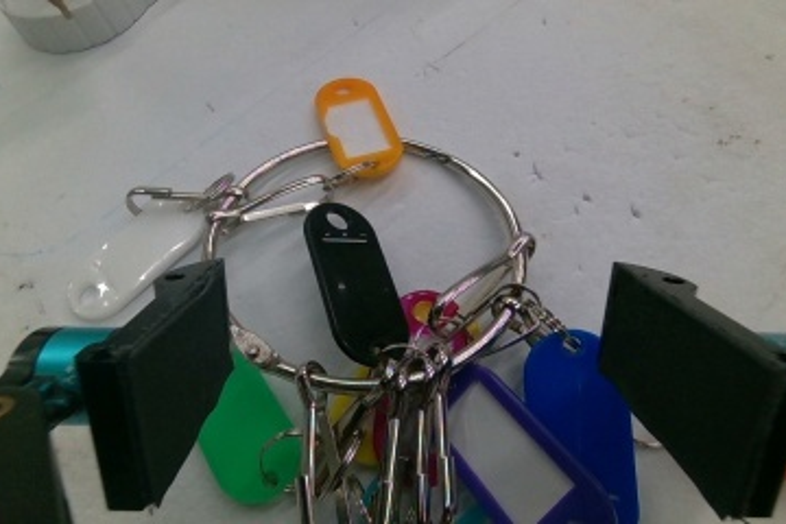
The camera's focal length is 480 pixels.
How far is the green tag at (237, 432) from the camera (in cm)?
11.9
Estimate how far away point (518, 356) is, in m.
0.12
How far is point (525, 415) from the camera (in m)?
0.10
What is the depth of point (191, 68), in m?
0.18
